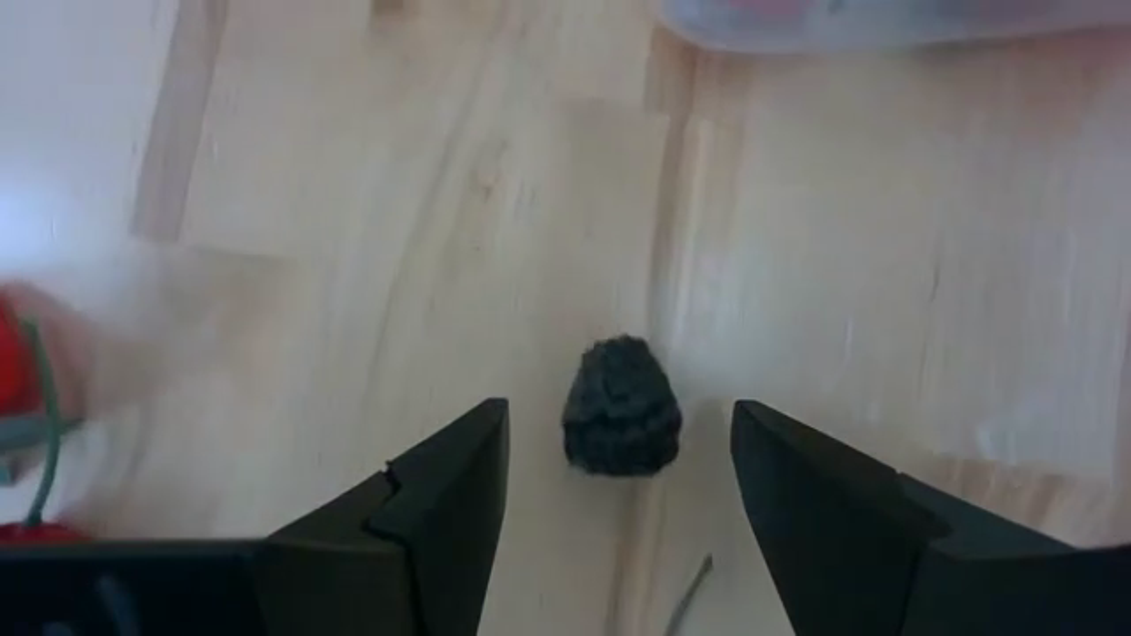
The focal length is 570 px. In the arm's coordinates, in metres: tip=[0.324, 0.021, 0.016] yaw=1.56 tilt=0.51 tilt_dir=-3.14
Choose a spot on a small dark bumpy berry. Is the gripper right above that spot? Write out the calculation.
Small dark bumpy berry: at (622, 407)
Going straight down, the gripper lands at: (622, 424)
Offset right in the picture ≈ 0.000 m
Offset up in the picture ≈ 0.003 m
Picture right, in the arm's axes = (cos(yaw), sin(yaw)) = (cos(1.56), sin(1.56)) = (0.011, 1.000)
Picture up, in the arm's axes = (-sin(yaw), cos(yaw)) = (-1.000, 0.011)
Move = offset right × picture right + offset up × picture up = 0.000 × (0.011, 1.000) + 0.003 × (-1.000, 0.011) = (-0.003, 0.000) m
Target = tip + move = (0.324, 0.021) + (-0.003, 0.000) = (0.321, 0.021) m
Distance to move = √((-0.003)² + 0.000²) = 0.003 m
Lined up (within 0.02 m)? 0.003 < 0.02, so yes
